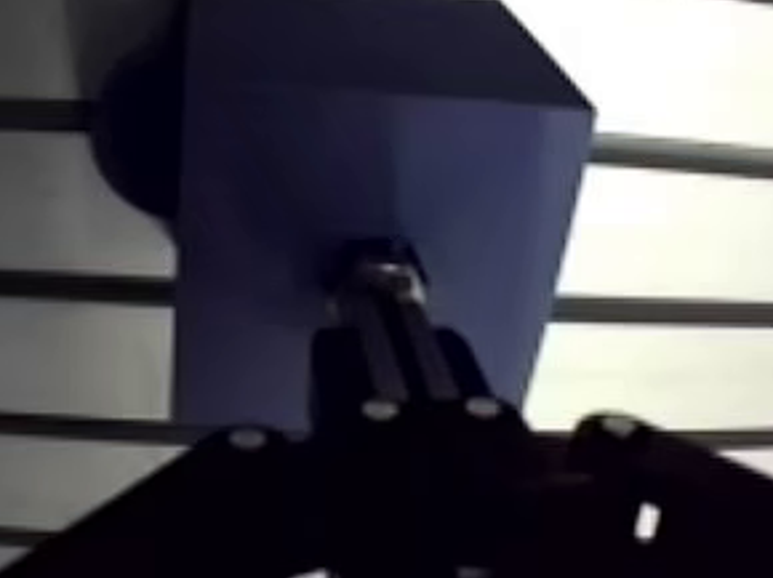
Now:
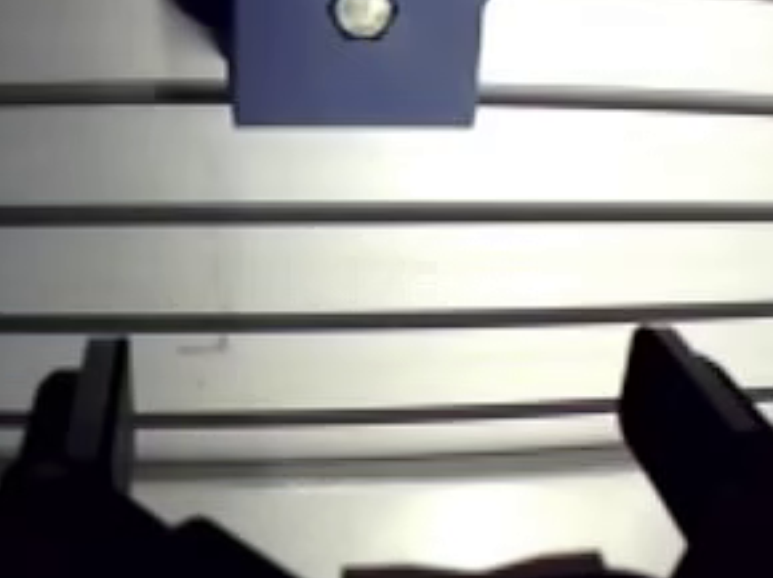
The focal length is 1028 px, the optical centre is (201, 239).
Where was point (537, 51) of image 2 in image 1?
[610, 253]
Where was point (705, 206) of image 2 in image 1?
out of view
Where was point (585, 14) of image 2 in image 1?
[670, 209]
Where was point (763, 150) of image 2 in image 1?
out of view
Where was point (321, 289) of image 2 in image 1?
hidden
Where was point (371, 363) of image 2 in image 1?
out of view
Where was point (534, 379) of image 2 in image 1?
out of view
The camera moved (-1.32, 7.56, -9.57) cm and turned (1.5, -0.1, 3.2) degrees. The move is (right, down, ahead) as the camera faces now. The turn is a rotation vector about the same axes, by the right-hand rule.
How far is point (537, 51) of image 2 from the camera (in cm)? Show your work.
In image 1: (610, 253)
Lens distortion: too large to triangulate
Depth by eye ≈ 36.7 cm
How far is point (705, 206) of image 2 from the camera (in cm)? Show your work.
In image 1: out of view, so can't triangulate
Depth by eye ≈ 40.3 cm
